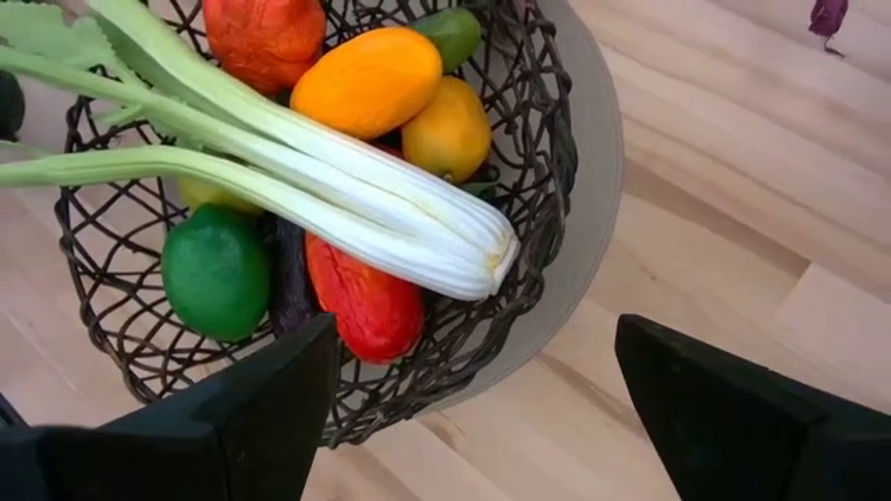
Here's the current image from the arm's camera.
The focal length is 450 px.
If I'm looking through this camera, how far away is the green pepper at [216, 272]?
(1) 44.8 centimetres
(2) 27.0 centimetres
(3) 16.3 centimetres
2
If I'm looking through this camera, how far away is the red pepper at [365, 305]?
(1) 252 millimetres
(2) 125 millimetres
1
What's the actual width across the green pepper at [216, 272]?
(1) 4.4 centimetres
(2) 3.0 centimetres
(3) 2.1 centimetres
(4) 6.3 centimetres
4
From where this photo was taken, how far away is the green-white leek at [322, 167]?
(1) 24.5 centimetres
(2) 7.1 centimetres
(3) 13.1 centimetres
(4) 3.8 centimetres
1
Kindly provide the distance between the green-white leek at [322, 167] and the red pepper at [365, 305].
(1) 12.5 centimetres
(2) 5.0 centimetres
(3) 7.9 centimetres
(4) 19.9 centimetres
3
